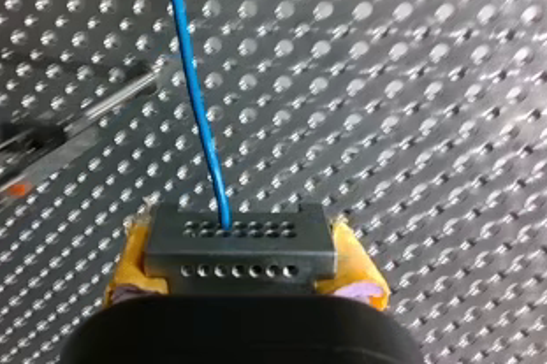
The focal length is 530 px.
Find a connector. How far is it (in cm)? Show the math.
Pixel: (240, 248)
Edge pixels: (145, 249), (333, 249)
Size in pixels = 333 − 145 = 188 px
True size ≈ 4.1 cm
Distance from the camera = focal length × true size / size in pixels = 530 × 4.1 / 188 = 11.6 cm
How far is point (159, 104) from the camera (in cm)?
31.7
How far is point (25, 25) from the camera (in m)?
0.316
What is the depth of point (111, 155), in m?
0.339
